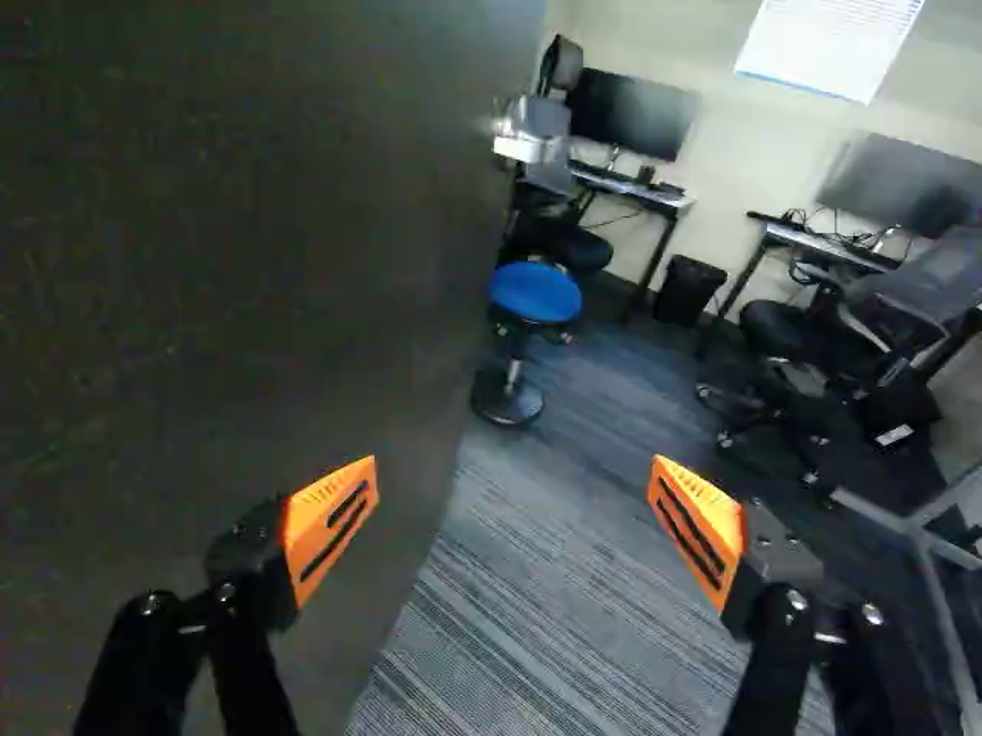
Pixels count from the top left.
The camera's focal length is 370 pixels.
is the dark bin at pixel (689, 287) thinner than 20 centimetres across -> No.
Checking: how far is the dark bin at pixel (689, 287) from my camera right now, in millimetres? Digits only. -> 2425
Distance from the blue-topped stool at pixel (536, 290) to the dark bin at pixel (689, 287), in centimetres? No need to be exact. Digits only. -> 169
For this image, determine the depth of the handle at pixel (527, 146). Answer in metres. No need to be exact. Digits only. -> 0.42
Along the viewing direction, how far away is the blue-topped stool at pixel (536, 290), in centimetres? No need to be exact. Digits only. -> 120
